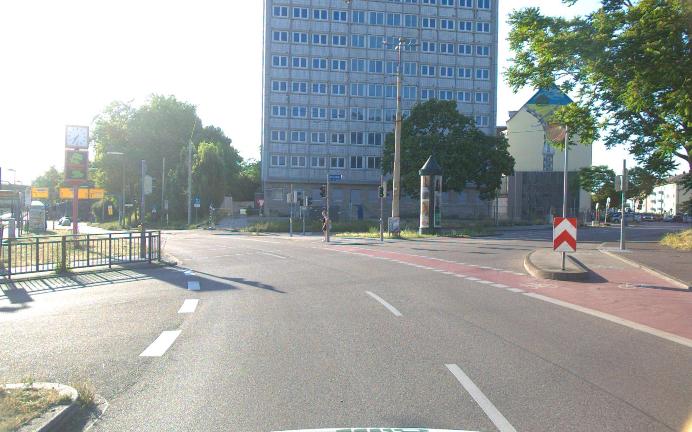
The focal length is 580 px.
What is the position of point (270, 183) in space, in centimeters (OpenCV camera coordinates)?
(-931, -320, 6674)

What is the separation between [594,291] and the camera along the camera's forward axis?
1103cm

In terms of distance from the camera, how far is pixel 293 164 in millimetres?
67302

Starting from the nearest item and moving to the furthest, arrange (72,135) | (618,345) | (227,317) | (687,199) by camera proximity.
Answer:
(618,345) → (227,317) → (72,135) → (687,199)

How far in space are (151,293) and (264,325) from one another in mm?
4424

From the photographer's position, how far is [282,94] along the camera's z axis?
219 feet

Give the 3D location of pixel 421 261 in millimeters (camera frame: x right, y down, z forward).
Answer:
(2161, 1458, 18041)

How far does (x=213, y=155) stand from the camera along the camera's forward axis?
67236 mm

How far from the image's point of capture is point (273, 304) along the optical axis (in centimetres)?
1001

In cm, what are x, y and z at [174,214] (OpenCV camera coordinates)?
(-2334, 26, 7654)

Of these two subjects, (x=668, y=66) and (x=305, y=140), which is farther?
(x=305, y=140)

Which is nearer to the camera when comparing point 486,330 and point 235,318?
point 486,330

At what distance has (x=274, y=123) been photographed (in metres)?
66.7

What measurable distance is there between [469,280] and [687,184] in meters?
23.8

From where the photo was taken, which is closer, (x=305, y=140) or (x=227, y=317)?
(x=227, y=317)

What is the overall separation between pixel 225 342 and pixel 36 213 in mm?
55970

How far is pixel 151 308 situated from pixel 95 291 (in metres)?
2.82

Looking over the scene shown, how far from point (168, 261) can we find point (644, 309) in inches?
555

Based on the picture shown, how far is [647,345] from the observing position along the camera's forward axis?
22.2 feet

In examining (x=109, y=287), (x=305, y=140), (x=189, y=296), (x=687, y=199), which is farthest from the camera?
(x=305, y=140)

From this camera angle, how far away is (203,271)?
15.7 m

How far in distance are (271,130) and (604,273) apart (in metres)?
56.1

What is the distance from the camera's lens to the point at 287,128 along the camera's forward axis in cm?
6703
